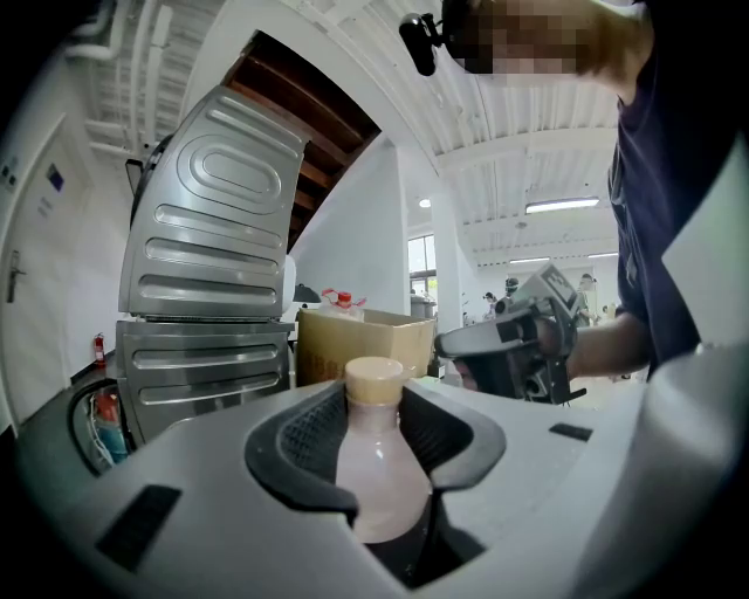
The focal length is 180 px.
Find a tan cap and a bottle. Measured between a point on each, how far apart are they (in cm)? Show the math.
Tan cap: pixel (375, 378), depth ≈ 9.6 cm
Bottle: pixel (377, 458), depth ≈ 9.3 cm
Offset across the image ≈ 6.0 cm
Depth offset = 9.6 - 9.3 = 0.3 cm
Straight-line distance = sqrt(offset across the image^2 + depth offset^2) = sqrt(6.0^2 + 0.3^2) = 6.0 cm
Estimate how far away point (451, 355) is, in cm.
16.4
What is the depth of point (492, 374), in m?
0.164
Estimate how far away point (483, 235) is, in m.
3.600
